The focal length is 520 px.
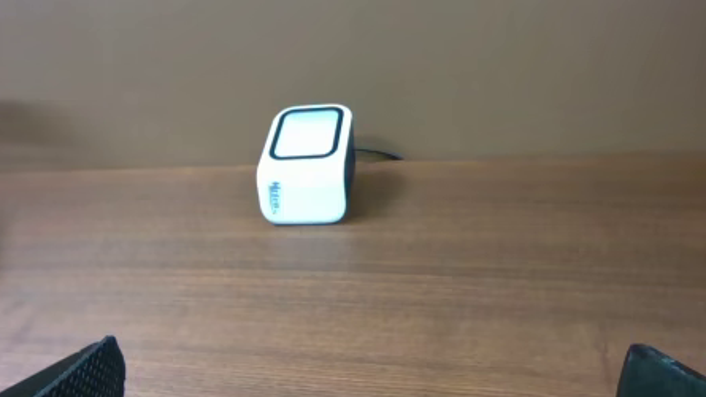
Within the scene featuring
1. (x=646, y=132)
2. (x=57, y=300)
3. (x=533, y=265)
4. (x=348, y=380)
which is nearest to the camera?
(x=348, y=380)

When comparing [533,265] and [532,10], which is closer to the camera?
[533,265]

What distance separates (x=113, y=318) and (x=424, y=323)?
0.829 feet

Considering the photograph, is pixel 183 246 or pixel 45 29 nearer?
pixel 183 246

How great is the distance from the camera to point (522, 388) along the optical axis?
0.316 m

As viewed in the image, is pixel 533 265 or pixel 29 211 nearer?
pixel 533 265

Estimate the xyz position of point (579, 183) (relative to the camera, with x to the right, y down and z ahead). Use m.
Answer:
(0.240, -0.016, 0.534)

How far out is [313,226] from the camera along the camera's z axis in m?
0.525

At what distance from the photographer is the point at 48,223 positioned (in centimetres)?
60.5

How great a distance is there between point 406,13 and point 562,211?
26.7cm

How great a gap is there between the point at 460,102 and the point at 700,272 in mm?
302

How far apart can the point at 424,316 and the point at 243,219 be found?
247mm

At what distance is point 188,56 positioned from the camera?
2.078 ft

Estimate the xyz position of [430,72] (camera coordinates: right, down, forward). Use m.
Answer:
(0.089, -0.145, 0.583)

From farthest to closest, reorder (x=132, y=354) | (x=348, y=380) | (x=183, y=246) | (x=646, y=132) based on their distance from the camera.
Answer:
(x=646, y=132) → (x=183, y=246) → (x=132, y=354) → (x=348, y=380)

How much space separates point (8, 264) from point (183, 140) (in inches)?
9.76

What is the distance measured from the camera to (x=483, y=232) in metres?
0.474

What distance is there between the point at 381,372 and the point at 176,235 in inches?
11.59

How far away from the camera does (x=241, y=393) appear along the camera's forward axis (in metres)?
0.342

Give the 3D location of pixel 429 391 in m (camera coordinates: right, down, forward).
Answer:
(0.048, 0.120, 0.323)

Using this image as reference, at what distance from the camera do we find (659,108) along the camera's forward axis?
21.66 inches

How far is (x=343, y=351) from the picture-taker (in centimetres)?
36.4

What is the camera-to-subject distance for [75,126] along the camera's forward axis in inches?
28.21
